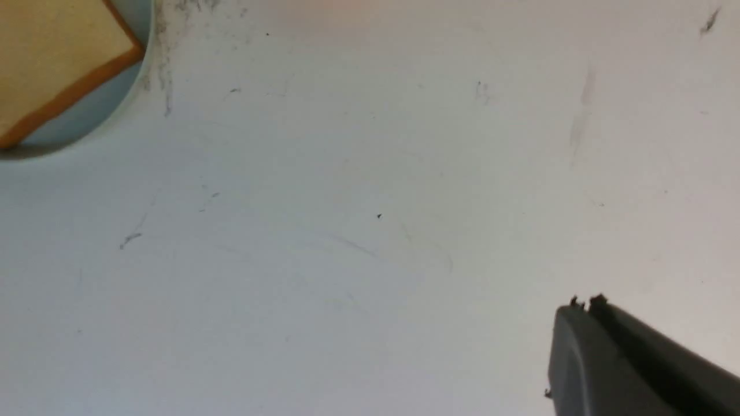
camera-to-pixel (232, 339) distance (metres): 0.343
the plate at pixel (98, 115) depth from viewpoint (metres): 0.352
camera range to pixel (59, 316) (metres): 0.350
depth of pixel (642, 279) (metres): 0.331
pixel (372, 120) camera range (metres): 0.348
